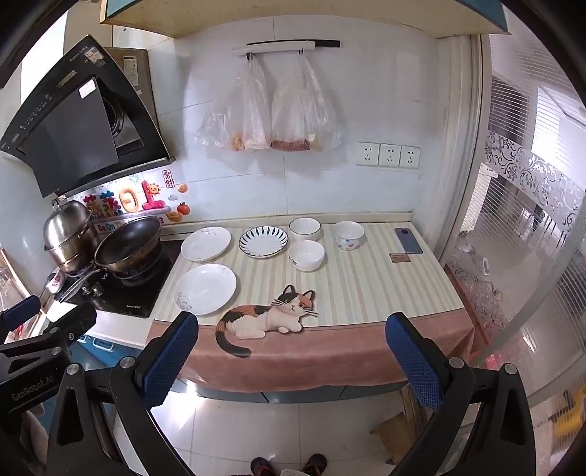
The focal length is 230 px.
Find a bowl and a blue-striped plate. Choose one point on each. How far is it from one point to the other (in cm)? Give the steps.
Bowl: at (306, 255), depth ≈ 70.8 cm
Blue-striped plate: at (263, 242), depth ≈ 81.1 cm
Difference across the image ≈ 15.4 cm
Depth difference = 81.1 - 70.8 = 10.3 cm
Straight-line distance = √(difference across the image² + depth difference²) = √(15.4² + 10.3²) = 18.5 cm
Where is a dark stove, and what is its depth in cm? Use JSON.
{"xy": [106, 291], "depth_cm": 62.7}
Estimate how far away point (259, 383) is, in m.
0.546
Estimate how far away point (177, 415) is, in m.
0.861
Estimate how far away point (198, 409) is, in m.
0.907
